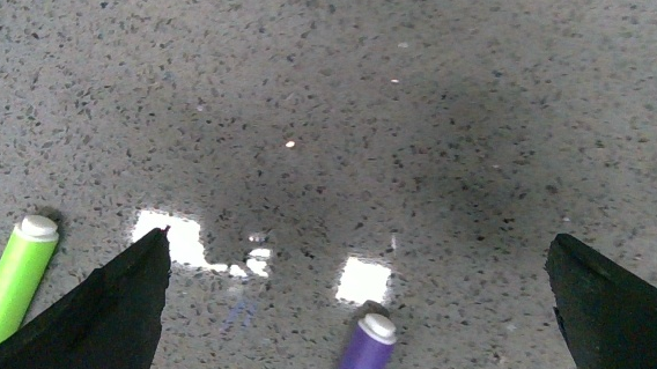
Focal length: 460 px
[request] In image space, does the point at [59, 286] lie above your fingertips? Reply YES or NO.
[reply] NO
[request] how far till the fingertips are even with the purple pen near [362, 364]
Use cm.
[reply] 2.5 centimeters
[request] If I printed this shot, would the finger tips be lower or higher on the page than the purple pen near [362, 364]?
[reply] higher
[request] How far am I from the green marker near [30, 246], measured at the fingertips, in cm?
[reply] 12.4 centimeters
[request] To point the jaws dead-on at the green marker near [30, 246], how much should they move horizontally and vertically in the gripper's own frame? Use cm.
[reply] left 10.8 centimeters, down 4.3 centimeters
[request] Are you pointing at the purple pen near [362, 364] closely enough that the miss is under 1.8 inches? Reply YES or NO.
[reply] NO
